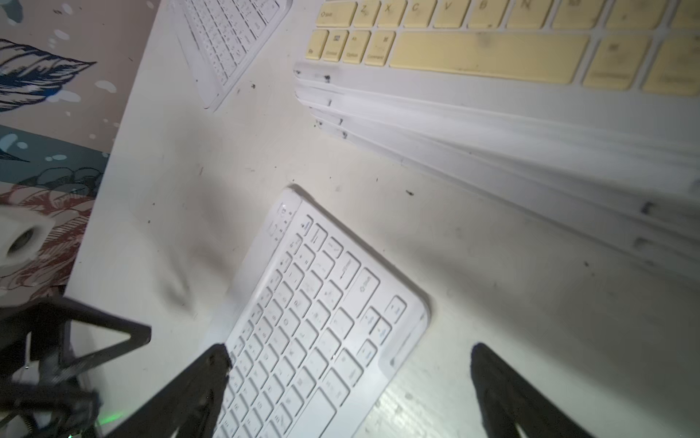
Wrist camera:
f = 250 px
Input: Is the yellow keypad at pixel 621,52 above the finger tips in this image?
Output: Yes.
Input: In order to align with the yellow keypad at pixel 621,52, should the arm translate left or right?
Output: Hmm, right.
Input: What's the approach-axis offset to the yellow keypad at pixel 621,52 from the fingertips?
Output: Close to 0.043 m.
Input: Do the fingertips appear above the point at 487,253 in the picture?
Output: No.
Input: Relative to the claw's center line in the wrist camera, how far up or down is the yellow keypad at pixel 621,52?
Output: Jog 0.098 m up.
